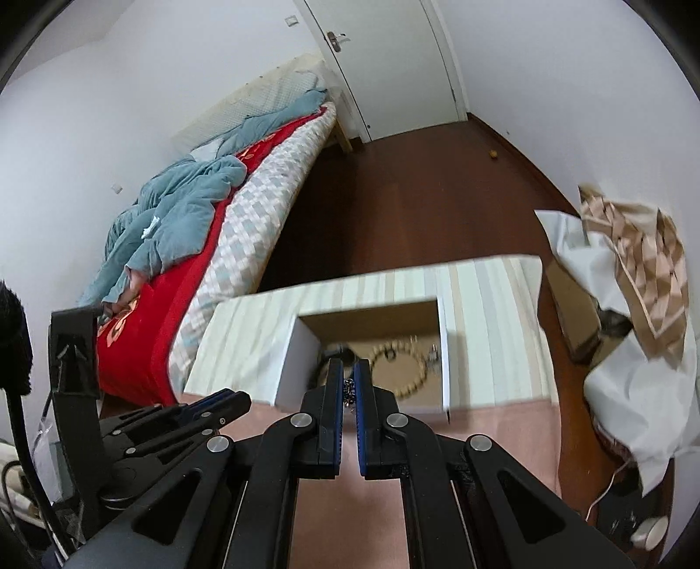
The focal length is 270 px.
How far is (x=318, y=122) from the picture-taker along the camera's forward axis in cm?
128.1

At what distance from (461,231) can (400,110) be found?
4.747 ft

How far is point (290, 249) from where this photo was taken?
1.372 metres

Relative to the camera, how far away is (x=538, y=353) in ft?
0.829

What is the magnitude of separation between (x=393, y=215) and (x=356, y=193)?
0.374 metres

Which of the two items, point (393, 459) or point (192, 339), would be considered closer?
point (393, 459)

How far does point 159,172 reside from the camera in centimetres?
204.7

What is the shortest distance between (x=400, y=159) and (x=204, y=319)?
158.1 cm

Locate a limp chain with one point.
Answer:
(349, 392)

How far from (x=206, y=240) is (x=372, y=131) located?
6.138ft

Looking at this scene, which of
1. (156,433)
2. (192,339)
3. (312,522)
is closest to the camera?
(156,433)

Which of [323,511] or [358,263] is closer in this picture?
[323,511]

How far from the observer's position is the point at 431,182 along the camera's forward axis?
130.1cm

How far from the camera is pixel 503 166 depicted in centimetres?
118.6

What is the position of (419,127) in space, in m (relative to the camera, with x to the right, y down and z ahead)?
(0.597, -1.415, 1.869)

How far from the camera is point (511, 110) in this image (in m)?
0.978

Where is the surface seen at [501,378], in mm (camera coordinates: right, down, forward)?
(170, 90, 256)

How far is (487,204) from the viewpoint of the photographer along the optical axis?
1.052 meters
